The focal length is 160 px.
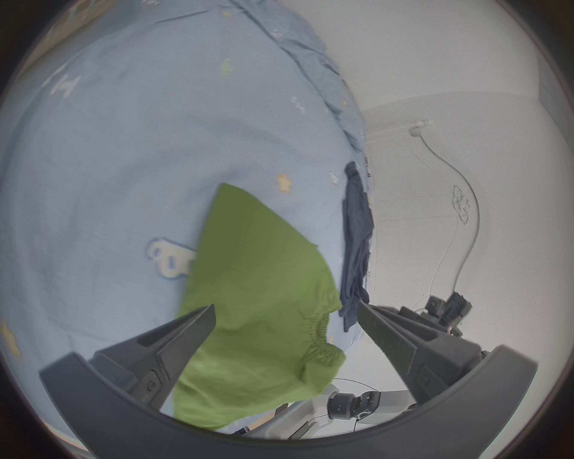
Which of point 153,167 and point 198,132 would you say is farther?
point 198,132

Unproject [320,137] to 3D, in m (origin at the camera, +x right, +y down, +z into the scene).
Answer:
(0.094, -0.263, 0.395)

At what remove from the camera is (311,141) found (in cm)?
35.2

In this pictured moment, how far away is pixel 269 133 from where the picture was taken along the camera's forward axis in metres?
0.24

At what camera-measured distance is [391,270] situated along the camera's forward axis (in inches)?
27.75

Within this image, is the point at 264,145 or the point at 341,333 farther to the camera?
the point at 341,333

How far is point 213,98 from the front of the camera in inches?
6.07

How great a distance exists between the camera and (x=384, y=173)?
892 millimetres

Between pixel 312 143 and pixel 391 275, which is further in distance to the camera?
pixel 391 275

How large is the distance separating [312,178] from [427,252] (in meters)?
0.74

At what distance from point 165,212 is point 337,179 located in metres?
0.47

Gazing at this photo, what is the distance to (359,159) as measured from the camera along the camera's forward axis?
2.553 ft

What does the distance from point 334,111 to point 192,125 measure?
60.0 cm

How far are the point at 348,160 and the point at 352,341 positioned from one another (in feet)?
2.59

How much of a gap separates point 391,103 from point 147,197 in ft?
6.41

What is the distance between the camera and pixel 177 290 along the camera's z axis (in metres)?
0.12

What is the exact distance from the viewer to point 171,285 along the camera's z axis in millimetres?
119

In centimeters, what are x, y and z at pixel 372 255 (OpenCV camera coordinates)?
(47.7, 14.3, 79.3)

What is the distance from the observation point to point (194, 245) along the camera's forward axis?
14.0cm

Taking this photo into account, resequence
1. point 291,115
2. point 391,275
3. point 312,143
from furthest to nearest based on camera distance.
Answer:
point 391,275 → point 312,143 → point 291,115

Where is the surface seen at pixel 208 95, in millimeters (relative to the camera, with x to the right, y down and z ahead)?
(-102, -176, 148)

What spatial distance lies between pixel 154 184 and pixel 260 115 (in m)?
0.20

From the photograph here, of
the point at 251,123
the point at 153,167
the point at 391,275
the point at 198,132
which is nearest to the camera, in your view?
the point at 153,167
